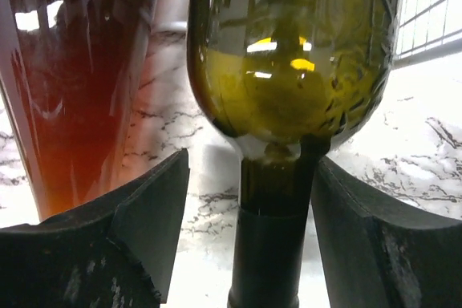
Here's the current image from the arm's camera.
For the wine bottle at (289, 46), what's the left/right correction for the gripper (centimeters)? 1.5 cm to the right, more or less.
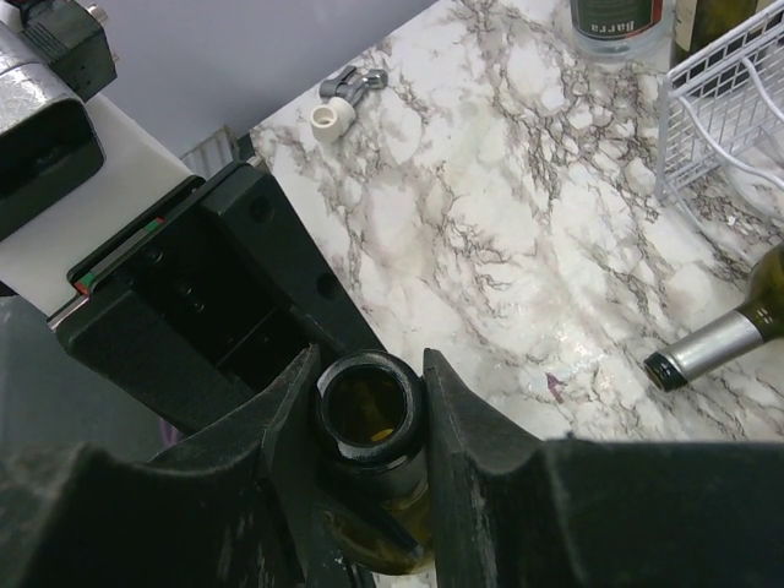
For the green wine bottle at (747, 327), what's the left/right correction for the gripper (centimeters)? 23.7 cm to the right, more or less.
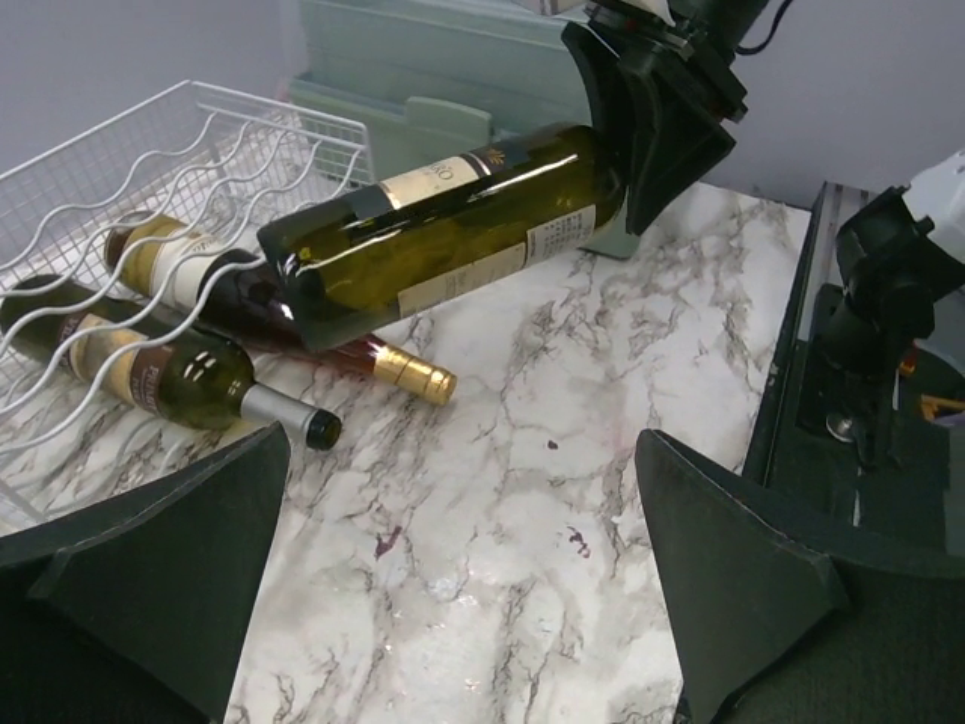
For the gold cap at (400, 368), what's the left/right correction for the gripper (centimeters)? 6.2 cm to the left, more or less.
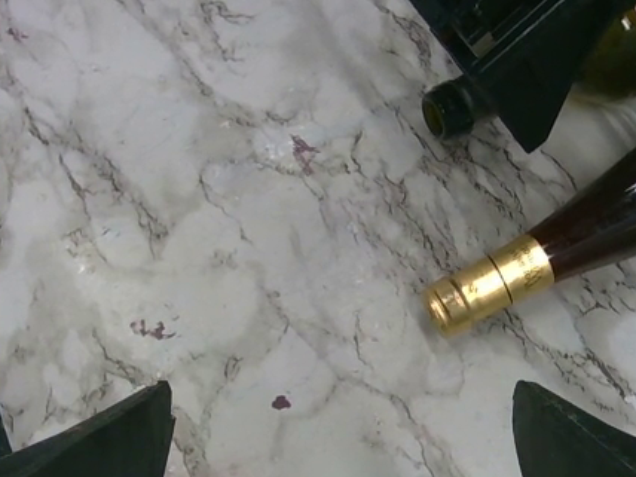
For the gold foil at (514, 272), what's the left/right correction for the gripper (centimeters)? 8.1 cm to the right, more or less.
